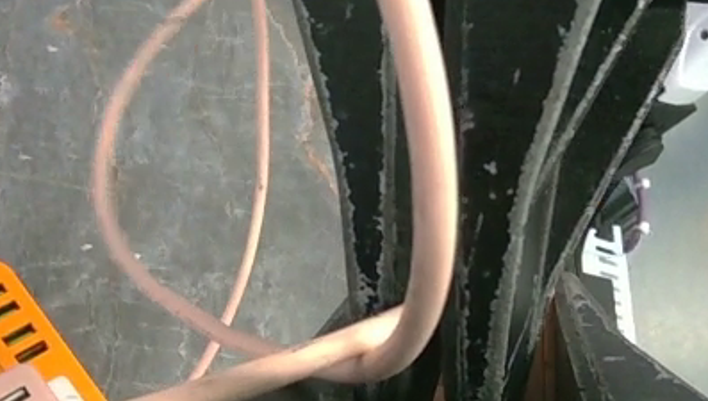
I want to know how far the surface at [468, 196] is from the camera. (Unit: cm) 8.2
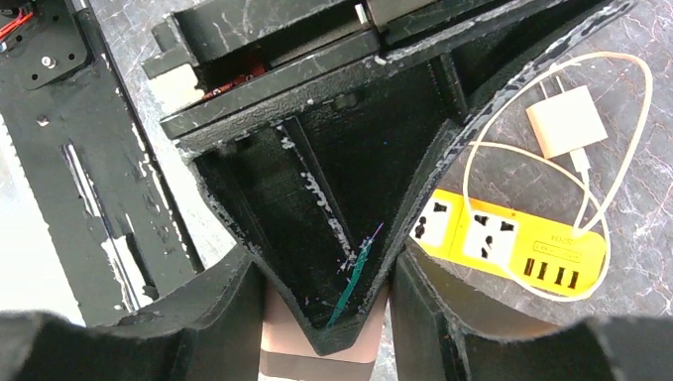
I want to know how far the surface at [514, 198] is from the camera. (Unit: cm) 33.9
